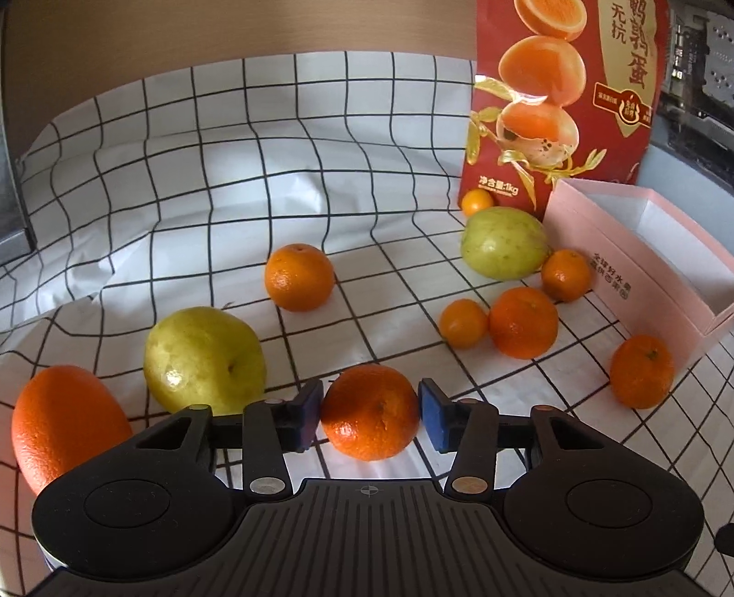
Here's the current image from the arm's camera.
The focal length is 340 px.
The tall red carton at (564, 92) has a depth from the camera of 23.7 centimeters.
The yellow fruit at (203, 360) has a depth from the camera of 13.4 centimeters.
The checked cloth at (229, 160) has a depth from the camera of 23.7 centimeters.
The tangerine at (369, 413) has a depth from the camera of 12.2 centimeters.
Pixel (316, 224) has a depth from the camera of 26.5 centimeters.
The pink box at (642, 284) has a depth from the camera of 19.8 centimeters.
